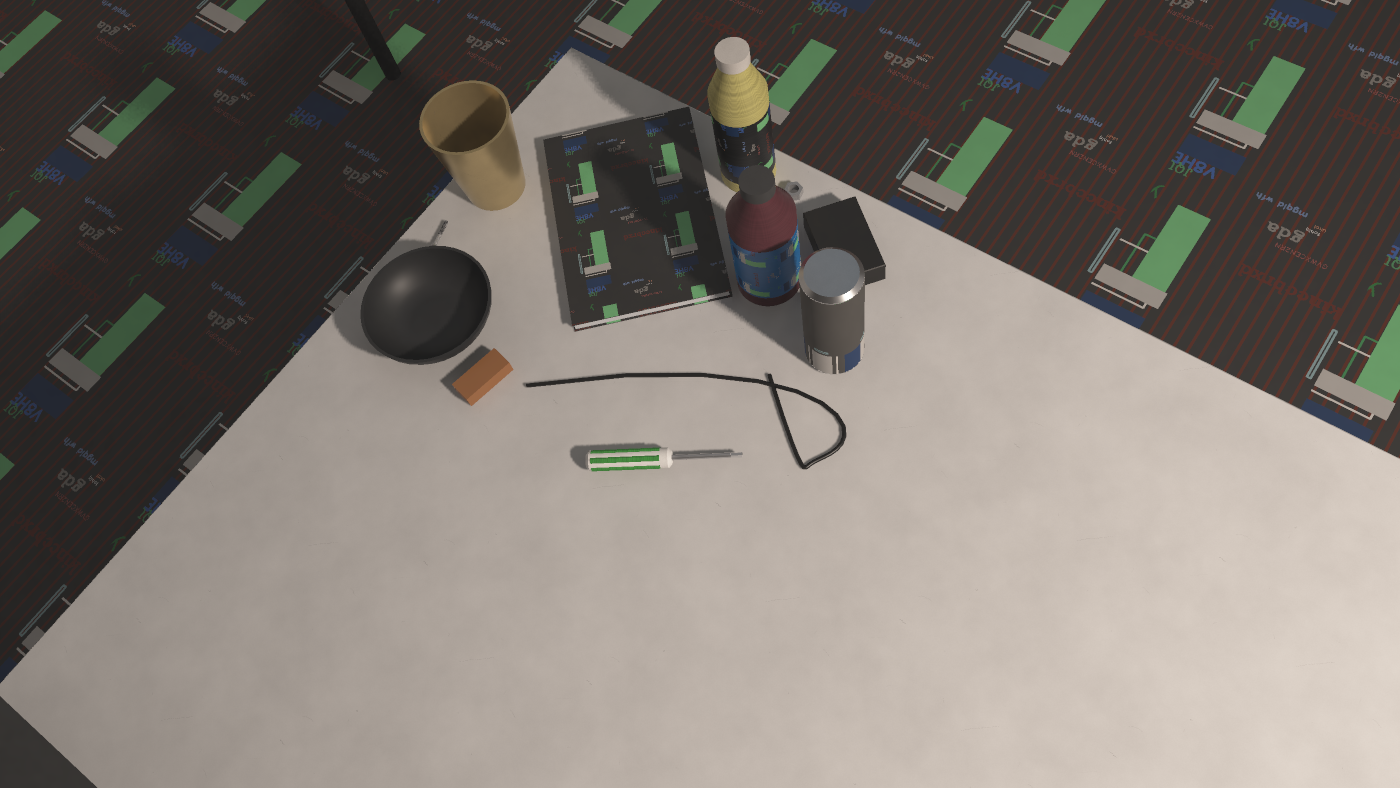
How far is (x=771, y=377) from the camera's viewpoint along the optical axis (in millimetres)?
1056

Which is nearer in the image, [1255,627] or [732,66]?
[1255,627]

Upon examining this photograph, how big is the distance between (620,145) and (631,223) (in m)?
0.095

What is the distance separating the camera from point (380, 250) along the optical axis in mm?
1916

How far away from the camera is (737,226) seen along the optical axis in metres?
0.996

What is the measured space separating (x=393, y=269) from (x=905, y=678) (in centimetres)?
60.1

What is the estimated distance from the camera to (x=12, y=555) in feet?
5.762

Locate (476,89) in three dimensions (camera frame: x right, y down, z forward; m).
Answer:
(-0.211, -0.288, 1.116)

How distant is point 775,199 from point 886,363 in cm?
18.4

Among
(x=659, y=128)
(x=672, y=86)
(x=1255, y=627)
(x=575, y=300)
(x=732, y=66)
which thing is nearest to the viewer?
(x=1255, y=627)

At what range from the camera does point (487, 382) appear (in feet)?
3.535

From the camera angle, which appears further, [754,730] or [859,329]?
[859,329]

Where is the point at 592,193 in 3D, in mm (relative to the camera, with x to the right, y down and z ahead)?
(-105, -197, 1157)

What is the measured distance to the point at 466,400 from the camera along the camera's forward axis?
108.0cm

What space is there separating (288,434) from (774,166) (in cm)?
52.4

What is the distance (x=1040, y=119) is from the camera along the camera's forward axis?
1870mm

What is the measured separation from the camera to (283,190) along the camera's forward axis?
6.542 ft
